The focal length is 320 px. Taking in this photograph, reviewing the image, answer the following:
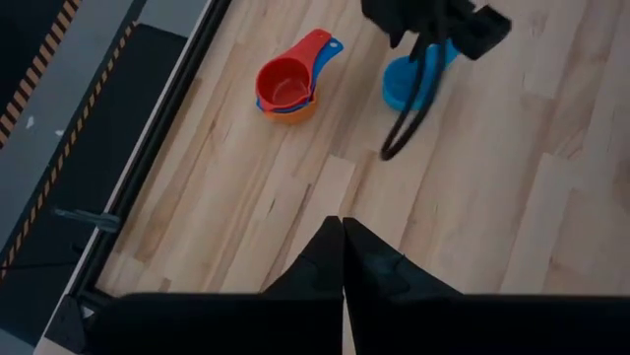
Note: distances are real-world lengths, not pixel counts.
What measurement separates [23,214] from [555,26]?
6.431 feet

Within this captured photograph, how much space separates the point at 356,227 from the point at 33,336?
5.939ft

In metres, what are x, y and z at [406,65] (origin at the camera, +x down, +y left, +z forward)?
(-0.157, -0.122, 0.436)

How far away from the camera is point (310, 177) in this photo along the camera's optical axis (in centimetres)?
46.1

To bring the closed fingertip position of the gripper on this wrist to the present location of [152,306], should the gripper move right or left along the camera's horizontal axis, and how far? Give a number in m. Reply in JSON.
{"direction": "left", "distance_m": 0.028}

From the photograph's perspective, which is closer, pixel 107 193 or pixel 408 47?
pixel 408 47

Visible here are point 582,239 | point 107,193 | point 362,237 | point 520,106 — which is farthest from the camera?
point 107,193

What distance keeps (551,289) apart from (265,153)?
42.3cm

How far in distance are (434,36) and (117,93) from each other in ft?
5.222

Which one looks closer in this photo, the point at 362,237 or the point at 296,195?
the point at 362,237

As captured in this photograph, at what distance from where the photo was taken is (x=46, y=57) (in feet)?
5.125

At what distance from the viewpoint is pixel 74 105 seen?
1501 millimetres

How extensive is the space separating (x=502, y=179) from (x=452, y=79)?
0.161m

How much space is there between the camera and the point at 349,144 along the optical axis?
464 millimetres

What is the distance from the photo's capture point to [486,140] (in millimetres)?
444

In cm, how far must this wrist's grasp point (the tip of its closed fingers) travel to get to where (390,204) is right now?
34.5

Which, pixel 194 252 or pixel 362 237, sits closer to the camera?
pixel 362 237

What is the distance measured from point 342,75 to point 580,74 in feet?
1.108

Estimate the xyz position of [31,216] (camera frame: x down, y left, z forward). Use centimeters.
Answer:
(16.1, 128.1, 141.1)

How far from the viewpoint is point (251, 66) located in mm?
504

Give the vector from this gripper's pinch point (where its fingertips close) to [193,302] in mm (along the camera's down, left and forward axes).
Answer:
(-6, 24, -74)

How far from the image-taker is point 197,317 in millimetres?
35

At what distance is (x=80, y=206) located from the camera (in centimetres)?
139.1

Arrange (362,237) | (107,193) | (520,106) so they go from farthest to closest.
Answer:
(107,193) → (520,106) → (362,237)

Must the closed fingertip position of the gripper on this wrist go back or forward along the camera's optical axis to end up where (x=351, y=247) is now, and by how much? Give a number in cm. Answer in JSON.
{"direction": "back", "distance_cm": 2.6}

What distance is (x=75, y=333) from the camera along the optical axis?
1.413 ft

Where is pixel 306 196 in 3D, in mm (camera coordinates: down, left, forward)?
(23, 15, 456)
